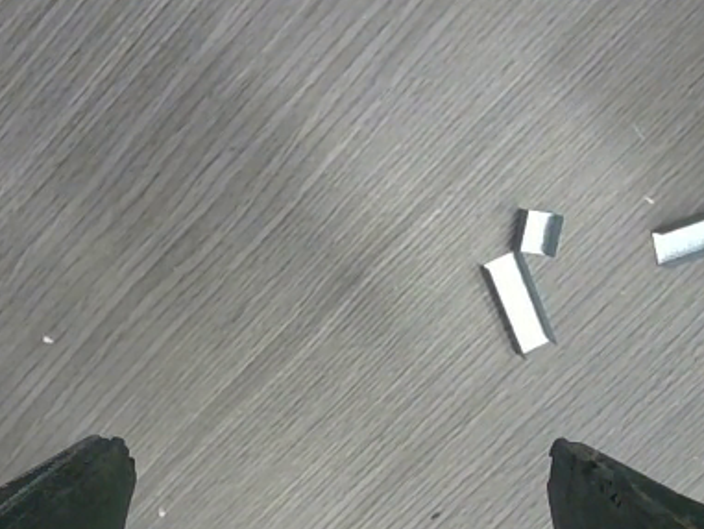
- Checking alignment with the staples seen at column 518, row 304: does the arm go left or right?
- Right.
- What depth does the camera see the staples seen at column 518, row 304 at?
- 25.2 cm.
